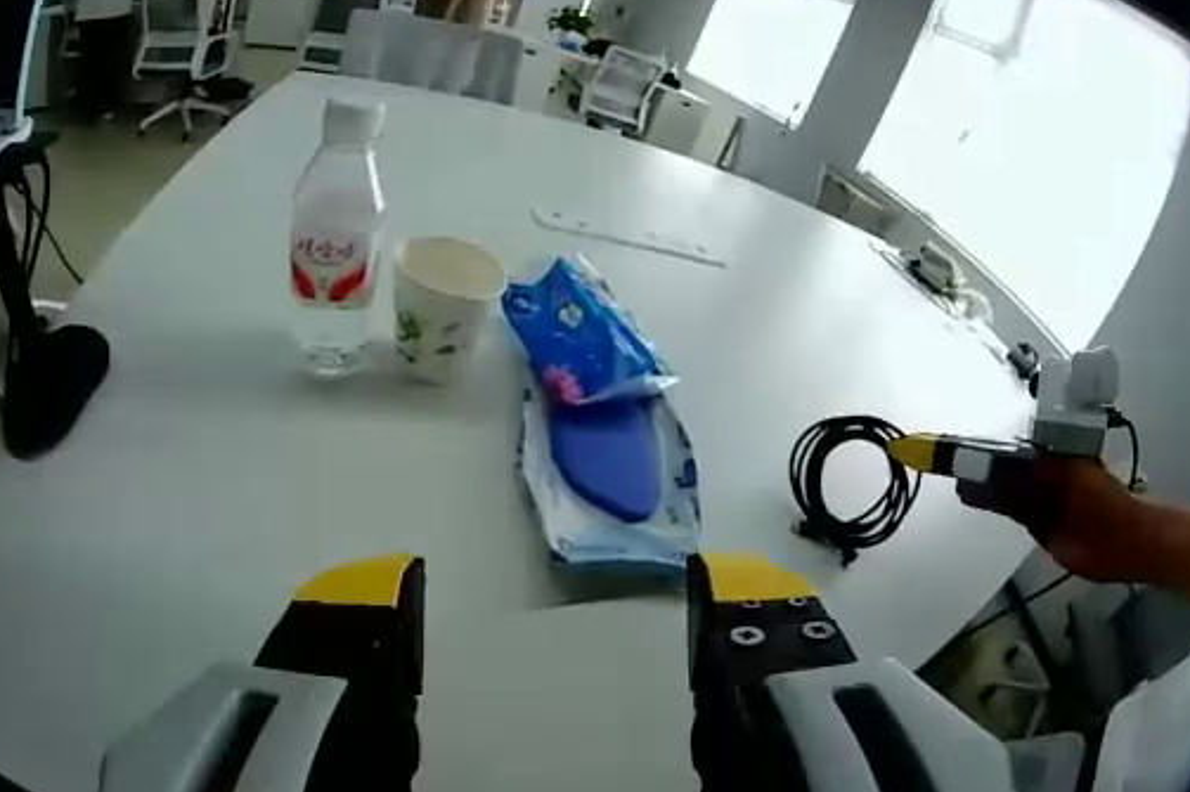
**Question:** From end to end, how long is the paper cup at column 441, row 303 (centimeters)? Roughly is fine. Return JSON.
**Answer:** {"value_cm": 10}

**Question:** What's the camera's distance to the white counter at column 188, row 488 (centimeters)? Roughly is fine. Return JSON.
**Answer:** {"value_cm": 20}

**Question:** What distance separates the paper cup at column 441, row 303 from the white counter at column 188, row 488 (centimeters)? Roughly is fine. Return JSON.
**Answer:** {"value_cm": 18}

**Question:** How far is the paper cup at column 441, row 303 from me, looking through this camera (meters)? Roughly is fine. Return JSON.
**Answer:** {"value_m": 0.28}

